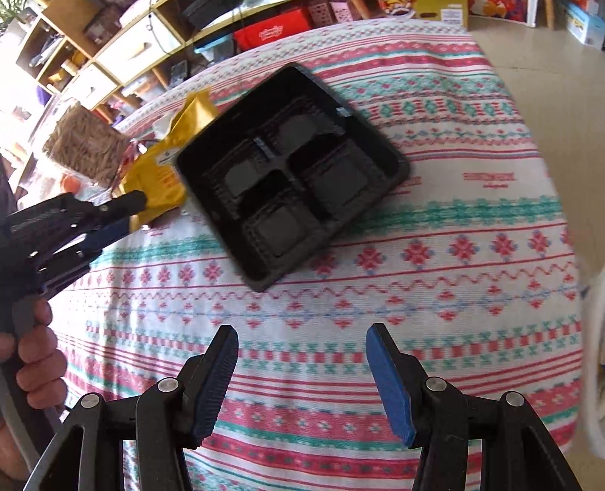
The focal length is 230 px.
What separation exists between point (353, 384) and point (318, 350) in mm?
31

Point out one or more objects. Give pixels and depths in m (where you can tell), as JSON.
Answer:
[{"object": "tablecloth", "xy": [453, 264], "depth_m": 0.135}, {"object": "black tray", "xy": [291, 173]}]

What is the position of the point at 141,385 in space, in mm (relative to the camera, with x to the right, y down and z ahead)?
(-154, 131, 186)

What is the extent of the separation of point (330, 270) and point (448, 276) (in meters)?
0.08

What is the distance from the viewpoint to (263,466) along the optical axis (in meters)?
0.13

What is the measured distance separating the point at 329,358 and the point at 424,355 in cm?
5.8

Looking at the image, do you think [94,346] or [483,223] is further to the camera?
[94,346]

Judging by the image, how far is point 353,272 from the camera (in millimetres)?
157

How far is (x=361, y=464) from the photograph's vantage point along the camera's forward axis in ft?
0.37

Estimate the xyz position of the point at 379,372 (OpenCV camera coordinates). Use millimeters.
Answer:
(32, 48, 88)

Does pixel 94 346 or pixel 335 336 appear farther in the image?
pixel 94 346

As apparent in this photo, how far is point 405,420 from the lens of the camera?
59mm

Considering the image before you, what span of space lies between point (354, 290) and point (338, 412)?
0.08m

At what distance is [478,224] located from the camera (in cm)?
13.5

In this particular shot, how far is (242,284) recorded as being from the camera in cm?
18.3

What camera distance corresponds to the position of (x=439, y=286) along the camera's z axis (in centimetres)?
13.5

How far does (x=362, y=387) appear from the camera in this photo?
132 mm
